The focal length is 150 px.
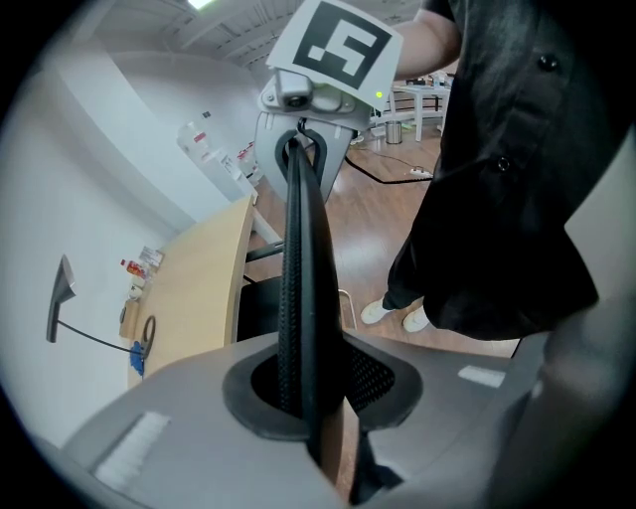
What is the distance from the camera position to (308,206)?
0.102m

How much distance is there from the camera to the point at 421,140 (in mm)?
1571

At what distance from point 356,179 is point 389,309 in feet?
4.541

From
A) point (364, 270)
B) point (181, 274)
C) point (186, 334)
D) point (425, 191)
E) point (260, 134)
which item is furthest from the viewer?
point (425, 191)

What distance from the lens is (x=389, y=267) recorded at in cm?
98.5

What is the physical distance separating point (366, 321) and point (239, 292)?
778mm

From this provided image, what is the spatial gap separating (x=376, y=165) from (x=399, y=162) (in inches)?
11.51

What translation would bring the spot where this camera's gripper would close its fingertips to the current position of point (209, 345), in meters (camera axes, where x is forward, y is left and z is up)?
(0.190, 0.286, -0.186)

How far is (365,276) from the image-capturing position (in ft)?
3.327

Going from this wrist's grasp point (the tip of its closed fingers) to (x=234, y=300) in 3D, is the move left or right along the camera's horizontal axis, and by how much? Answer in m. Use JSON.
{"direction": "left", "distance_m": 0.235}

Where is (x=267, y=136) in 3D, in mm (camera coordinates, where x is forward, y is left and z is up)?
(112, 44, 107)

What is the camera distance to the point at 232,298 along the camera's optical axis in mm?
365

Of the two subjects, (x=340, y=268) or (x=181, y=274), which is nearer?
(x=181, y=274)

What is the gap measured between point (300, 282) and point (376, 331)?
0.976 metres

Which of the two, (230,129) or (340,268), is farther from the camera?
(230,129)

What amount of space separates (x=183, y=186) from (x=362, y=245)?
1575 millimetres

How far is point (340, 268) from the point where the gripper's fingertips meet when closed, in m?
1.014

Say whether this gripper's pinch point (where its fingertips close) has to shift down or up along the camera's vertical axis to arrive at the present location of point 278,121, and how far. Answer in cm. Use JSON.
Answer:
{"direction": "up", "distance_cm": 17.1}

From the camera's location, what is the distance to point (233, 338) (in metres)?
0.326

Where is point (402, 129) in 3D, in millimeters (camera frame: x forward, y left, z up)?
(1848, -1449, 2074)

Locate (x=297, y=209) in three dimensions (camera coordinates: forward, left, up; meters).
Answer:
(0.101, 0.013, 0.031)

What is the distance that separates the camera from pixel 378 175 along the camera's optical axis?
1.464 m

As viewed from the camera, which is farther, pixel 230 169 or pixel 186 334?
pixel 230 169

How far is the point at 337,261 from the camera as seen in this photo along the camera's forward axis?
1142mm

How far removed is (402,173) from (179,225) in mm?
2243

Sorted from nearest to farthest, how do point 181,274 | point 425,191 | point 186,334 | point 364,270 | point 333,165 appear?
1. point 333,165
2. point 186,334
3. point 181,274
4. point 364,270
5. point 425,191

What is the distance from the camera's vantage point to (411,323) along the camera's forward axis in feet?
2.426
